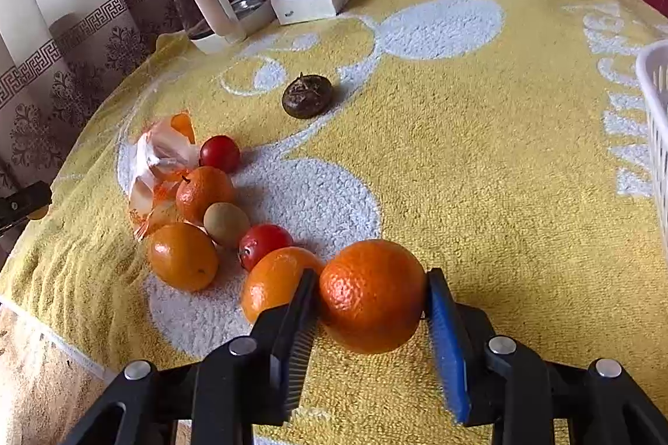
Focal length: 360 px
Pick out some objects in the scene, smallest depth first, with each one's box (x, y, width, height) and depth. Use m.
- red tomato: [238, 224, 55, 47]; 0.170 m
- brown round fruit: [203, 202, 47, 48]; 0.189 m
- clear plastic bag: [129, 112, 70, 128]; 0.229 m
- red tomato: [199, 135, 42, 37]; 0.244 m
- brown round fruit: [282, 75, 51, 44]; 0.264 m

